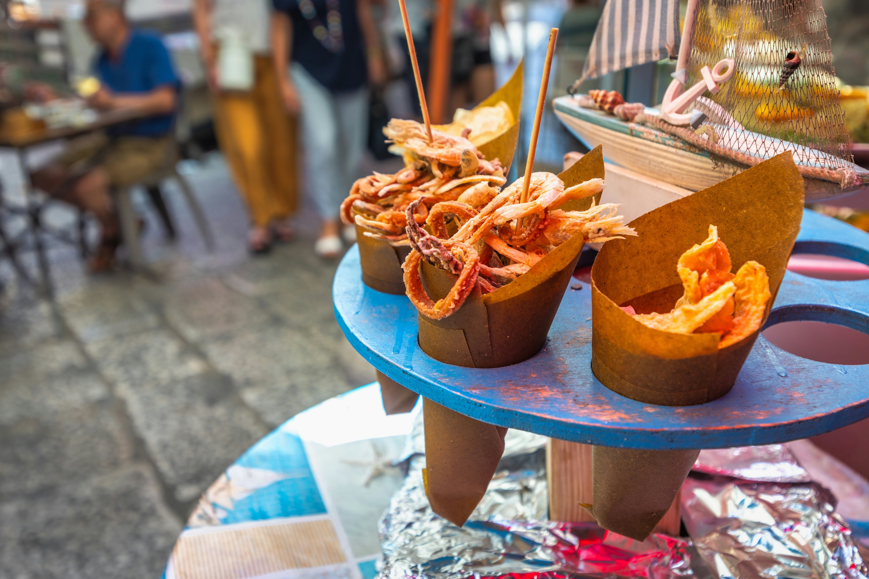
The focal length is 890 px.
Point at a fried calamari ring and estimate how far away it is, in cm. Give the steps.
Pixel: (454, 292)
Edges: (408, 297), (479, 266)
Size in pixels = sqrt((479 - 408)^2 + (297 - 266)^2) = 77 px
Physical size: about 4.3 cm
Distance from the camera = focal length * physical size / size in pixels = 890 * 4.3 / 77 = 49.7 cm
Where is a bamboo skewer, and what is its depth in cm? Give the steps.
Pixel: (537, 122)
Edges: (518, 233), (554, 28)
Size in pixels = sqrt((554 - 518)^2 + (233 - 28)^2) = 208 px
Physical size: about 11.7 cm
Distance from the camera = focal length * physical size / size in pixels = 890 * 11.7 / 208 = 50.1 cm
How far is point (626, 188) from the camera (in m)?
0.65
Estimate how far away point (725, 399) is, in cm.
48.4
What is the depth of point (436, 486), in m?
0.60
